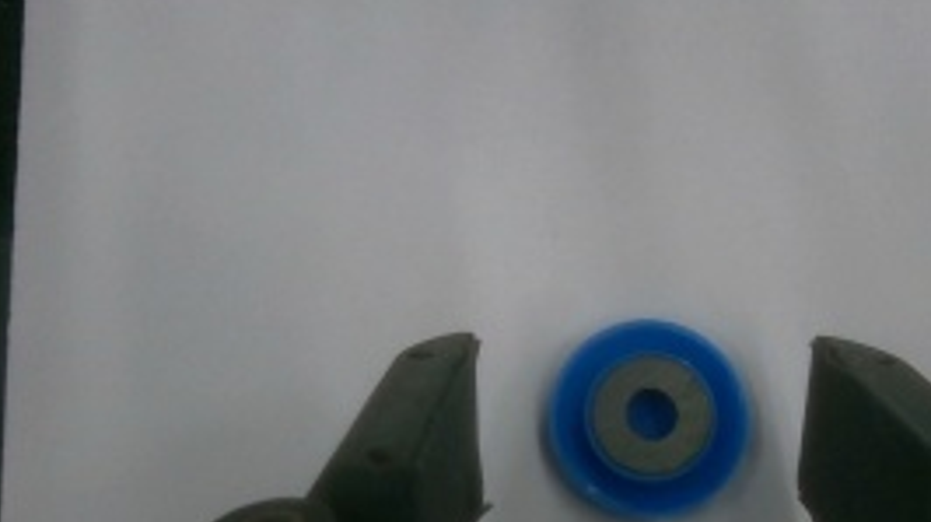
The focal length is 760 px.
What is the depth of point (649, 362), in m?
0.12
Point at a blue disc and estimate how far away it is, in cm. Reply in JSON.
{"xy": [649, 408], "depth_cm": 11.6}
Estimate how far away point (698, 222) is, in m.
0.13
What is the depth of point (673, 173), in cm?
13.0
